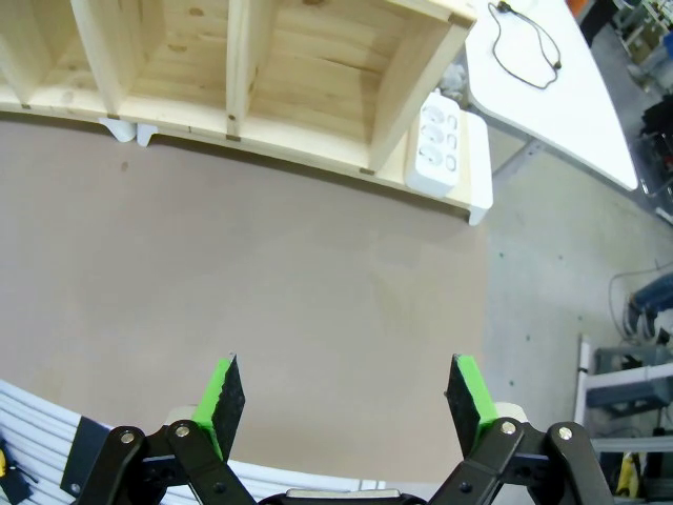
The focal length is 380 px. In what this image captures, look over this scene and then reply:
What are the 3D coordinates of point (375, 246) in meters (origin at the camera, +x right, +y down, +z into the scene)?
(0.057, -0.020, 0.555)

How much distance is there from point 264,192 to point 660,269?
10.116 ft

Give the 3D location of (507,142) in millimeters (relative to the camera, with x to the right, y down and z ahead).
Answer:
(987, -683, 1984)

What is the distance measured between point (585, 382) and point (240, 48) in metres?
2.050

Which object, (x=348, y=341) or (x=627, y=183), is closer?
(x=348, y=341)

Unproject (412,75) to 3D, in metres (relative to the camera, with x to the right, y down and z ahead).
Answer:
(0.083, -0.202, 0.377)

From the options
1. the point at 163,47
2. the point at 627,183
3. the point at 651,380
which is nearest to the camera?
the point at 163,47

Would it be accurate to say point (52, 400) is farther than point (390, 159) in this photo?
No

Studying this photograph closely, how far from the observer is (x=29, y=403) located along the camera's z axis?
36.9 cm

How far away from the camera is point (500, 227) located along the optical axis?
180.7cm

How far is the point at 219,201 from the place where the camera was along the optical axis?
20.41 inches

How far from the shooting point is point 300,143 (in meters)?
0.499

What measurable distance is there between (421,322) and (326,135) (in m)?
0.298

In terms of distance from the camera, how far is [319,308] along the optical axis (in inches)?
19.88

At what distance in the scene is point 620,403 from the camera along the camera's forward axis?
4.647 feet

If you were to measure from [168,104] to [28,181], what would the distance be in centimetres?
26.9

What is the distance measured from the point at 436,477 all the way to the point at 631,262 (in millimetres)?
2493

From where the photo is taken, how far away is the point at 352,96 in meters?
0.548

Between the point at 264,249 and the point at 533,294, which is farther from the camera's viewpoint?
the point at 533,294

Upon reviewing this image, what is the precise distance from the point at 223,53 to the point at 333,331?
45.4cm

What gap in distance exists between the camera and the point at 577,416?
155.5 cm

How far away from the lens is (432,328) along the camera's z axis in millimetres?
535

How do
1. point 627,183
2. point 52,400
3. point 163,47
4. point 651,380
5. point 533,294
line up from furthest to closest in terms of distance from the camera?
point 533,294, point 651,380, point 627,183, point 163,47, point 52,400
